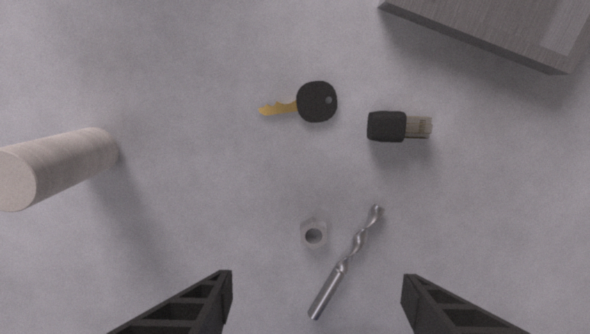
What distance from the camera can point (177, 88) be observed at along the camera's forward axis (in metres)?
0.181

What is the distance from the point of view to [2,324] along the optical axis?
21.9cm

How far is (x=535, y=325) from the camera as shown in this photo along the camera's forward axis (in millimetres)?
225

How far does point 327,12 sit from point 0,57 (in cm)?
17.8

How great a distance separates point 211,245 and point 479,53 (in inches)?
7.59

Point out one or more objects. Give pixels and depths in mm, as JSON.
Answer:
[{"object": "cylinder", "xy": [52, 165], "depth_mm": 137}, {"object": "plug", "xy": [396, 126], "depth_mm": 174}, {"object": "key", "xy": [308, 103], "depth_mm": 182}]

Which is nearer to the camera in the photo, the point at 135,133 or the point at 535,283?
the point at 135,133

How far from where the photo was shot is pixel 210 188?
19.6cm

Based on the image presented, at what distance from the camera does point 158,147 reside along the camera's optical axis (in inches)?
7.47

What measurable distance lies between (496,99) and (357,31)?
89 mm

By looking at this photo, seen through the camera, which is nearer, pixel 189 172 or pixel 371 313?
pixel 189 172

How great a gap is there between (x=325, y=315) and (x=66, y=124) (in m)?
0.199

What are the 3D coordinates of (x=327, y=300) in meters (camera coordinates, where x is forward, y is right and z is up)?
(0.208, 0.021, -0.085)

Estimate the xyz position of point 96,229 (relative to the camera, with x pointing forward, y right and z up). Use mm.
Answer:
(202, -124, -39)

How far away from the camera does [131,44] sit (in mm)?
175

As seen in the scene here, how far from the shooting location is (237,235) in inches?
8.06

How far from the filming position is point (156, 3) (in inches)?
6.71
